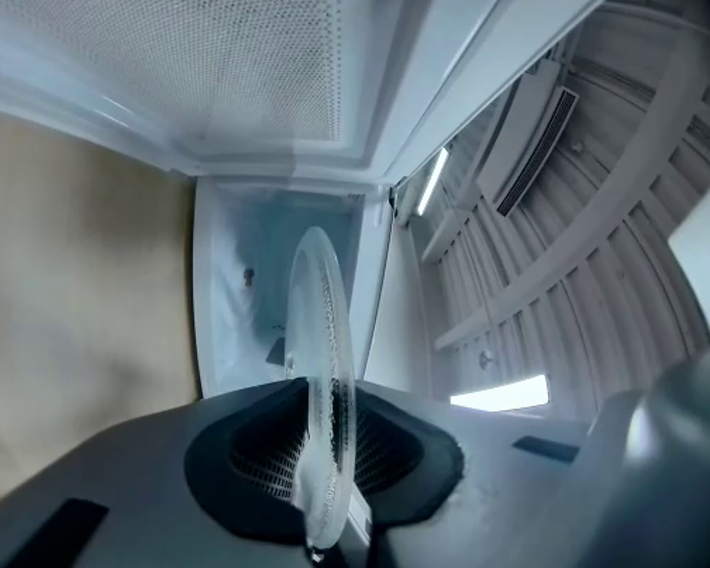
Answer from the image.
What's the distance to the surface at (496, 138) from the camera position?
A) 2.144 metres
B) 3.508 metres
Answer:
A) 2.144 metres
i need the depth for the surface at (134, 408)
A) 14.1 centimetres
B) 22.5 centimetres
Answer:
A) 14.1 centimetres
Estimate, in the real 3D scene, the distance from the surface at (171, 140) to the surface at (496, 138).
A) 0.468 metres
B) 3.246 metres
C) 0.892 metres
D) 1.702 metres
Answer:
B) 3.246 metres
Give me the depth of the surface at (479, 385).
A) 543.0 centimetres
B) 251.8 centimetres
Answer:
B) 251.8 centimetres
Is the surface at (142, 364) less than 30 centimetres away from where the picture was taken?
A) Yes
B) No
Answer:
A) Yes
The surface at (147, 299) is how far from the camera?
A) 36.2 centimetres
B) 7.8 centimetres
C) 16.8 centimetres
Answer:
C) 16.8 centimetres
